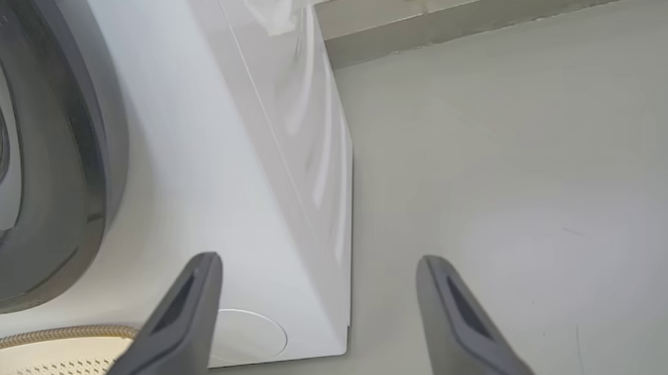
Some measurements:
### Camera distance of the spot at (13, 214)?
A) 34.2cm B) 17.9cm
A) 34.2cm

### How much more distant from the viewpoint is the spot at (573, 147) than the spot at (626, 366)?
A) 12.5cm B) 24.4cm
B) 24.4cm

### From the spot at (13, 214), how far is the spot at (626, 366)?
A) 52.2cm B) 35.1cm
A) 52.2cm

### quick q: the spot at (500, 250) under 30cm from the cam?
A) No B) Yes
A) No

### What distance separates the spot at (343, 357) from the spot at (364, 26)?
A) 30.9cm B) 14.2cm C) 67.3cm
C) 67.3cm

